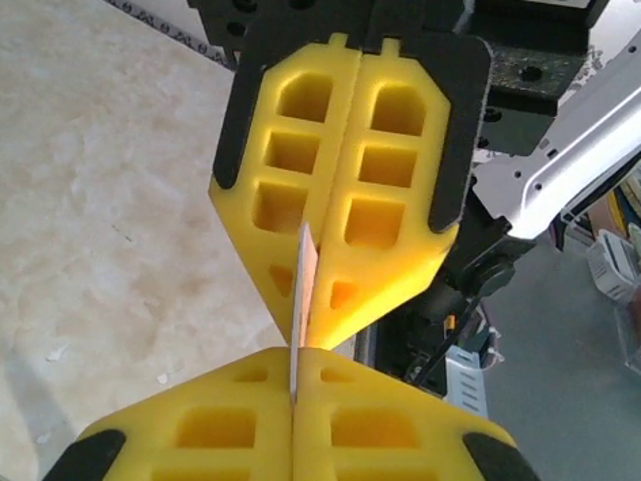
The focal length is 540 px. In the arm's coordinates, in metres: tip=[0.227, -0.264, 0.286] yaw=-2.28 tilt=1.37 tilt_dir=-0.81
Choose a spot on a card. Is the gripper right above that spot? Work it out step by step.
Card: pixel (300, 300)
Where the gripper would land: below the picture
Offset right in the picture ≈ -0.003 m
Offset up in the picture ≈ 0.008 m
Picture right, in the arm's axes = (cos(yaw), sin(yaw)) = (cos(-2.28), sin(-2.28)) = (-0.651, -0.759)
Picture up, in the arm's axes = (-sin(yaw), cos(yaw)) = (0.759, -0.651)
Move = offset right * picture right + offset up * picture up = -0.003 * (-0.651, -0.759) + 0.008 * (0.759, -0.651) = (0.008, -0.003) m
New position = tip + move = (0.227, -0.264) + (0.008, -0.003) = (0.235, -0.267) m
Length of the move = sqrt(0.008^2 + (-0.003)^2) = 0.009 m
Lined up (within 0.02 m)? 0.009 < 0.02, so yes
